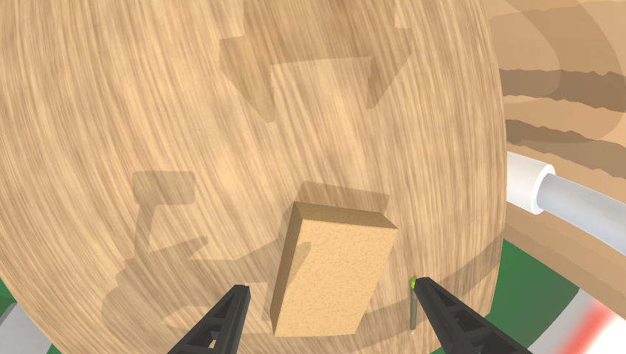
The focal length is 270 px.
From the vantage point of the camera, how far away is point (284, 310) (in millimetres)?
227

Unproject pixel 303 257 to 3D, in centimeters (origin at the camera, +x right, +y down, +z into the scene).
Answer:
(-0.8, 6.7, 21.4)

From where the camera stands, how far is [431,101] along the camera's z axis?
0.248 metres

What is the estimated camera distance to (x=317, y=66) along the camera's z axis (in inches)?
8.34

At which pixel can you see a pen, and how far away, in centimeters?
(413, 307), 32.1 centimeters

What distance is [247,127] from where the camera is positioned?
8.39 inches

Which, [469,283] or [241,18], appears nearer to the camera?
[241,18]

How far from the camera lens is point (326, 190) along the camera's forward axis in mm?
247

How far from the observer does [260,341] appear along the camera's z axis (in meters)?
0.284

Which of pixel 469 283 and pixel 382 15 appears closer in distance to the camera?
pixel 382 15

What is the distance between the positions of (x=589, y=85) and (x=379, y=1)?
1.340ft

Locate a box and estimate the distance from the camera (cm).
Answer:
(328, 269), 22.4 cm

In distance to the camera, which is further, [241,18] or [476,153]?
[476,153]

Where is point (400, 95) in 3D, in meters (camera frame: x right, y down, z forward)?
(0.084, -0.078, 0.238)

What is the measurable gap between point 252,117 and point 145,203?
12.5cm

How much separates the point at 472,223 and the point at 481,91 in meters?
0.176

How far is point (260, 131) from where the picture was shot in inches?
8.54

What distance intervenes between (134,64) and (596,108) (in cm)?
63.7

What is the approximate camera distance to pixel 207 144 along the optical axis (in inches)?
8.21
